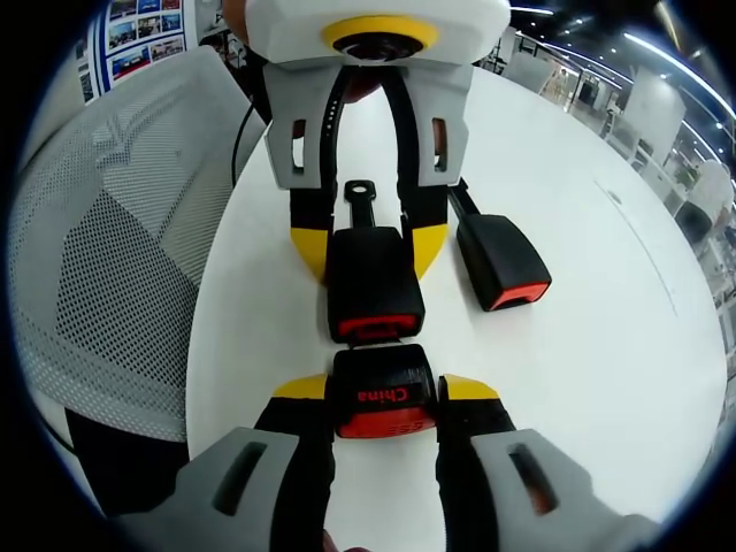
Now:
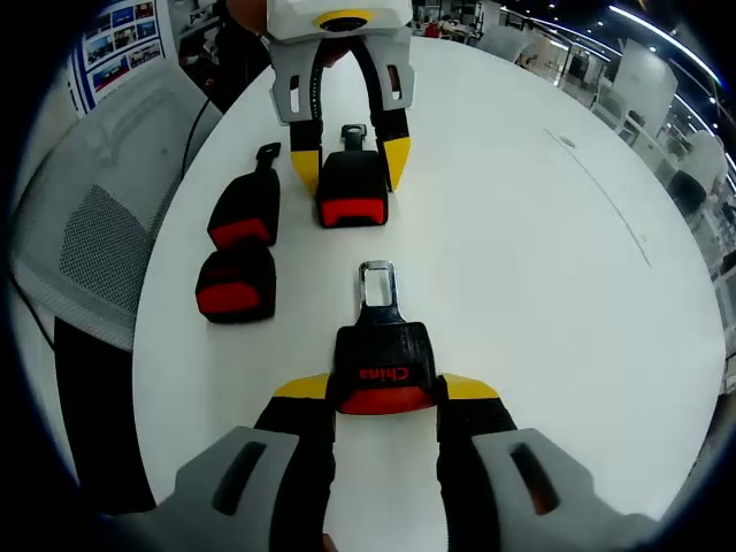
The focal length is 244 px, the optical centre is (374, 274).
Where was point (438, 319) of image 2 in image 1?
[563, 394]
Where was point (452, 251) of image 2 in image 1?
[567, 329]
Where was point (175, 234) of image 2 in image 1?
[240, 280]
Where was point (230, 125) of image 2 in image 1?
hidden
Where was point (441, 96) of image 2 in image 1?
[513, 142]
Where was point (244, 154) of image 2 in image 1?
hidden
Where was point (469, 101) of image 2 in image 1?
[538, 152]
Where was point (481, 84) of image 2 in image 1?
[538, 129]
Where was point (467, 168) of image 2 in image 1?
[559, 235]
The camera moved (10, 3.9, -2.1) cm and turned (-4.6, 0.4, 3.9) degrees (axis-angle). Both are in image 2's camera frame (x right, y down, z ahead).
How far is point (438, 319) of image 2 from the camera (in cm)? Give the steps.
Match in image 1: (563, 394)
Lens distortion: too large to triangulate
Estimated depth: about 14.7 cm
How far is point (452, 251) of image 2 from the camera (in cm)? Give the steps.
Match in image 1: (567, 329)
Lens distortion: too large to triangulate
Estimated depth: about 17.3 cm
